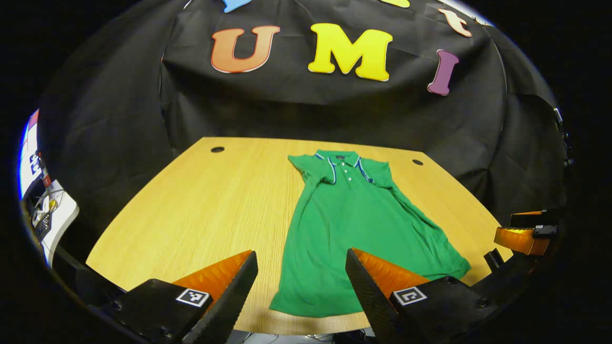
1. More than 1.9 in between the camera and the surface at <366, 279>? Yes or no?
Yes.
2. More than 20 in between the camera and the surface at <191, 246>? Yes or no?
No.
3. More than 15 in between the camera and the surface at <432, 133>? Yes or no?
Yes.
